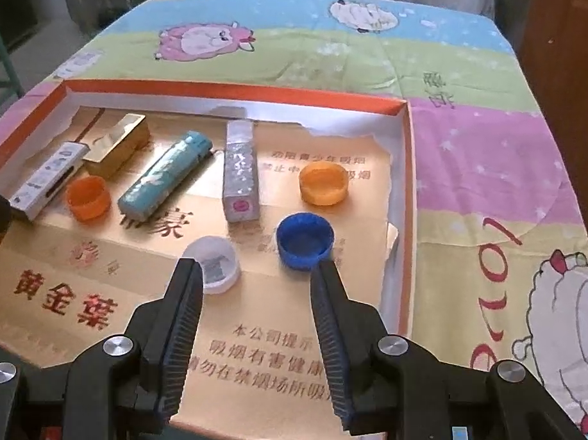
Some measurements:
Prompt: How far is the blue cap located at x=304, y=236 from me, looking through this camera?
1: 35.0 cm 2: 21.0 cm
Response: 2

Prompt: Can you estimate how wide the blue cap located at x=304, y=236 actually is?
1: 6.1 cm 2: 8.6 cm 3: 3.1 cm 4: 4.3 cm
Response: 3

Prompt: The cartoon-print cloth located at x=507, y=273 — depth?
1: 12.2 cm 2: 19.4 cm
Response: 2

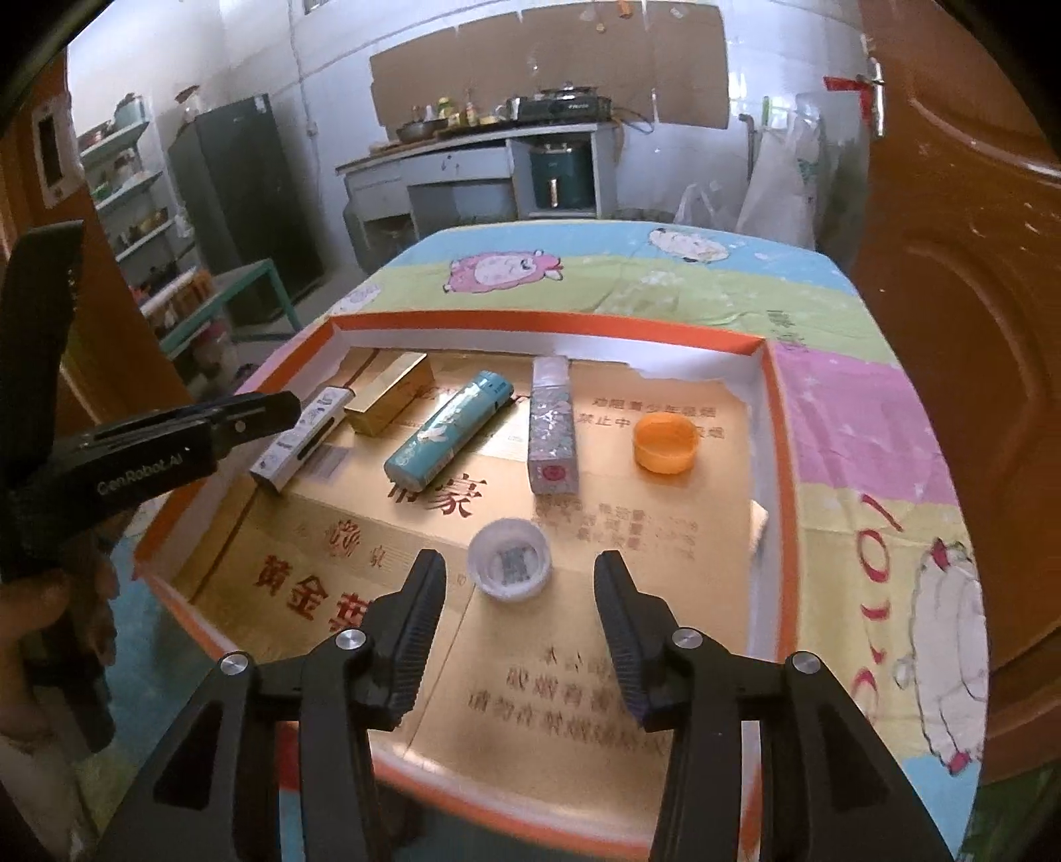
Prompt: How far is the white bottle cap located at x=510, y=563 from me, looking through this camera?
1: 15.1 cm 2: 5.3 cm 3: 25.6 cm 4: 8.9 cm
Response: 1

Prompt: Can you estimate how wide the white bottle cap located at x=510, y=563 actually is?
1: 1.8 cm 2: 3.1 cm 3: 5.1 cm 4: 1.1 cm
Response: 2

